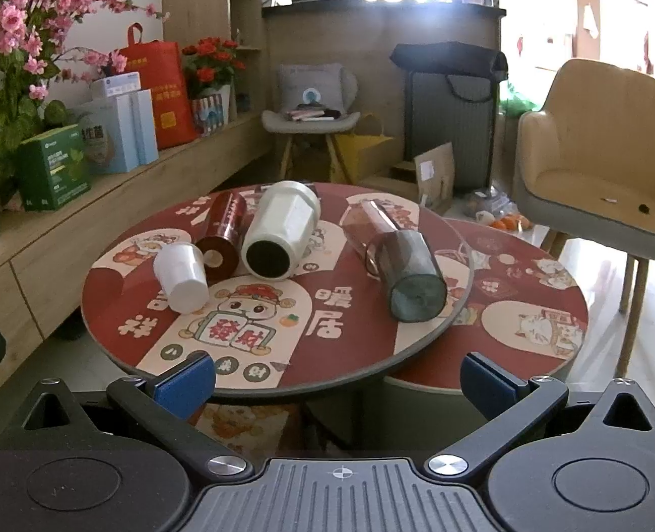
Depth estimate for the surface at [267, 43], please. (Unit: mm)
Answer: 1870 mm or so.
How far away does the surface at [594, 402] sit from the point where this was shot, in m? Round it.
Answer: Maybe 0.07 m.
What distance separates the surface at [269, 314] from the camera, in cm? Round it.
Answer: About 40 cm.
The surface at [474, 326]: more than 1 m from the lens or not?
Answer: No
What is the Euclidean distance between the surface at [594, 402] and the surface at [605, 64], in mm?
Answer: About 1263 mm, straight-line.
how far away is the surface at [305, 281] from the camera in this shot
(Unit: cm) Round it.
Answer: Approximately 45 cm.
